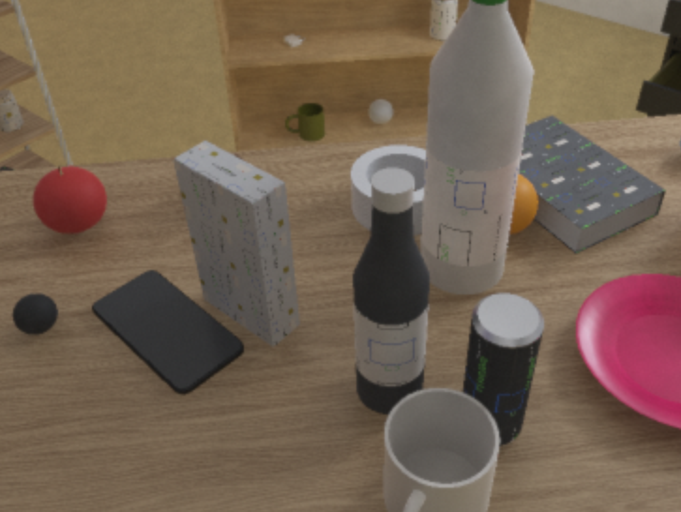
the ball at 34,314–the bottle at 475,141 distance: 44 cm
which nearer the ball at 34,314 vs the surface at 383,284: the surface at 383,284
the surface at 610,359 depth: 66 cm
more distant: the bottle at 475,141 or the surface at 393,53: the surface at 393,53
estimated depth of the surface at 458,240: 69 cm
depth at the surface at 449,473: 59 cm
measured depth of the surface at 237,203: 60 cm
